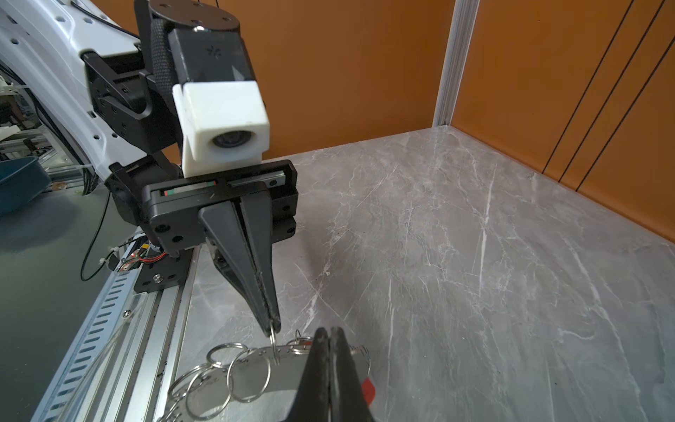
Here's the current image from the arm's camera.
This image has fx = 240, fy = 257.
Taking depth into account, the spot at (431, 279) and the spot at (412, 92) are 23 inches apart.
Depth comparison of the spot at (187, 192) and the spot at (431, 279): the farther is the spot at (431, 279).
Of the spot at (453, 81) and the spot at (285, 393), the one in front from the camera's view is the spot at (285, 393).
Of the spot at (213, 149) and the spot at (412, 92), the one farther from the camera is the spot at (412, 92).
